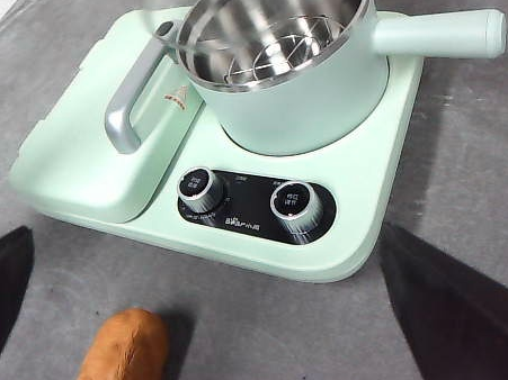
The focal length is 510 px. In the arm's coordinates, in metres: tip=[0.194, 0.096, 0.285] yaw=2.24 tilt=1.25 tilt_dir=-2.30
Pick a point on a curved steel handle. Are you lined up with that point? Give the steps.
Curved steel handle: pixel (123, 137)
Going straight down, the gripper lands: below the image
Error right in the image ≈ -0.155 m
Error up in the image ≈ 0.240 m
Image right, in the arm's axes = (cos(yaw), sin(yaw)) = (cos(2.24), sin(2.24)) = (-0.620, 0.784)
Image up, in the arm's axes = (-sin(yaw), cos(yaw)) = (-0.784, -0.620)
Move = error right · image right + error up · image up = -0.155 · (-0.620, 0.784) + 0.240 · (-0.784, -0.620) = (-0.092, -0.270) m
Goal = tip + move = (0.194, 0.096) + (-0.092, -0.270) = (0.102, -0.174) m
Distance to move = √((-0.092)² + (-0.270)²) = 0.285 m
Lined up (within 0.02 m)? 0.285 ≥ 0.02, so no
